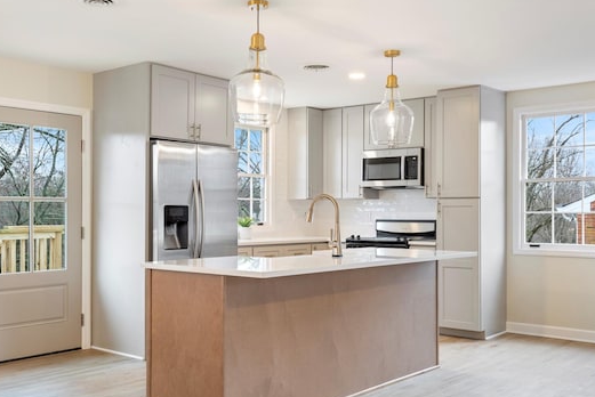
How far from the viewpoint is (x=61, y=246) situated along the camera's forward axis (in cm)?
521

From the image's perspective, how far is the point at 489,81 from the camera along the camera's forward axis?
5679mm

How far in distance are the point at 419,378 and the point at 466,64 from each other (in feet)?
8.00

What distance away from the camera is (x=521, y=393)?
158 inches

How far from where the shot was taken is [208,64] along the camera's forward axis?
5.04 meters

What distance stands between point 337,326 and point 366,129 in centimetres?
347

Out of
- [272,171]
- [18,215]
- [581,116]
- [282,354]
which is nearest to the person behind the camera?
[282,354]

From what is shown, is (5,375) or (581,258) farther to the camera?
(581,258)

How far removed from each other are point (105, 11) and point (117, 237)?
79.0 inches

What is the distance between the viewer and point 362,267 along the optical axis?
368cm

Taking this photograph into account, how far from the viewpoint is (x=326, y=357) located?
12.2 feet

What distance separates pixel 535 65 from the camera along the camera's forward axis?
5082 millimetres

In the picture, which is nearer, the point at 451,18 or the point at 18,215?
the point at 451,18

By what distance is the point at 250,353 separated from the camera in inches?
128

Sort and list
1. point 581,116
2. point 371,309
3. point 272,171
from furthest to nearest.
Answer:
point 272,171 → point 581,116 → point 371,309

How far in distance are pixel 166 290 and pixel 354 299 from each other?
121 cm

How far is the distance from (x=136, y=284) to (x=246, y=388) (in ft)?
6.75

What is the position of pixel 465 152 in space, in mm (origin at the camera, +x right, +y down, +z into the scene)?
(1547, -426, 5899)

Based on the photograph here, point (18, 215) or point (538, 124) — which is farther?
point (538, 124)

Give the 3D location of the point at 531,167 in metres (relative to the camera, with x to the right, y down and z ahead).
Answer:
(2.25, -0.30, 6.14)

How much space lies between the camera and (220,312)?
3.11 m

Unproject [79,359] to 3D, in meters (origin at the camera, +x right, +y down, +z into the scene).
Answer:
(-1.68, 1.25, 4.90)

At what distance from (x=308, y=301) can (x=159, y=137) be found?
2082 mm
